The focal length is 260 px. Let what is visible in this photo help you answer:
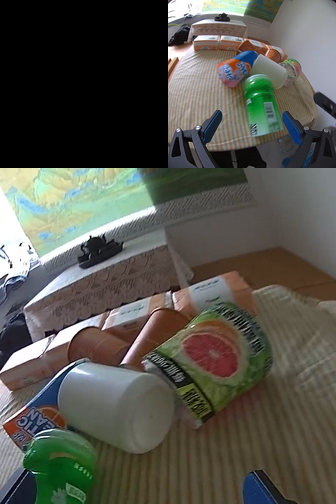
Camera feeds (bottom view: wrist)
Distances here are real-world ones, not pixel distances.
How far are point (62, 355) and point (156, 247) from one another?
0.735 meters

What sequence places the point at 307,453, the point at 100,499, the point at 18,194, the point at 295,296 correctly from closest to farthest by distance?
the point at 307,453, the point at 100,499, the point at 295,296, the point at 18,194

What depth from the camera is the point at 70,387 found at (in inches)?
9.51

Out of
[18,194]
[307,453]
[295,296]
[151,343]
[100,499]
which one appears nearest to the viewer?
[307,453]

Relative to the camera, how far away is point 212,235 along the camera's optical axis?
1642mm

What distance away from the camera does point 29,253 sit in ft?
7.453

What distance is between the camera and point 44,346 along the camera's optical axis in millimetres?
449

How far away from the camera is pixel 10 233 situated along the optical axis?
2127 mm

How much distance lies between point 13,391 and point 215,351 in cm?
41.8

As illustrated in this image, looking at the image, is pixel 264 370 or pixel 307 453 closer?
pixel 307 453

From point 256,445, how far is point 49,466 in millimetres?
173

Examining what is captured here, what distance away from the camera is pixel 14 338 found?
1326 millimetres

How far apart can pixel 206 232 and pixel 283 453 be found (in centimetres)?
165.1

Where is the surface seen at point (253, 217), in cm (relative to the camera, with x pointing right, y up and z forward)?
(56.8, 81.0, 157.3)

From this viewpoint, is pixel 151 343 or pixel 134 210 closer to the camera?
pixel 151 343

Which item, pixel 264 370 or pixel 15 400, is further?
pixel 15 400

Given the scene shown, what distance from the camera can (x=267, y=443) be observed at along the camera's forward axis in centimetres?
19.9

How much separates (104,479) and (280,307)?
0.324 metres

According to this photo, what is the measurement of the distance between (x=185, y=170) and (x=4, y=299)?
1.562m

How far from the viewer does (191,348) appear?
214 mm

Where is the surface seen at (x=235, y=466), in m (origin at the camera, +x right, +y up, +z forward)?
(0.057, -0.102, 0.191)

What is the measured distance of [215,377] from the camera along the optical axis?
207 mm

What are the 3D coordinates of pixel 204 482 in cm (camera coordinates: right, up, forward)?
(3.2, -11.5, 18.7)
